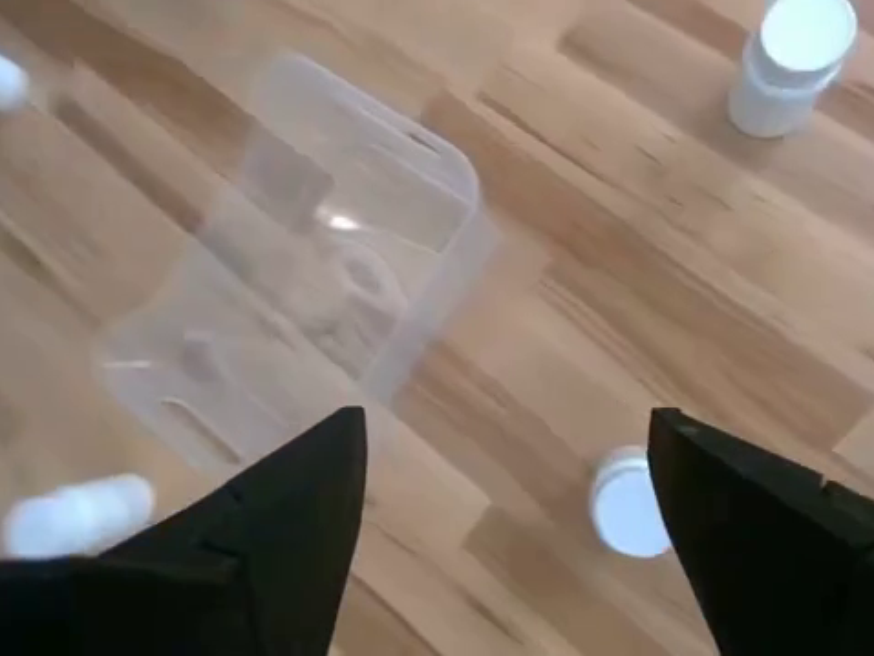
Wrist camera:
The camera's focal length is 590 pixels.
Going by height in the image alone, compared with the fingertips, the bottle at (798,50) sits higher.
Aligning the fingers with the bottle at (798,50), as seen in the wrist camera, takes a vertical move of 8 cm up.
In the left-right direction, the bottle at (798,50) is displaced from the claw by 13 cm right.
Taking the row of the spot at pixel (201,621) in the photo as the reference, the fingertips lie above it.
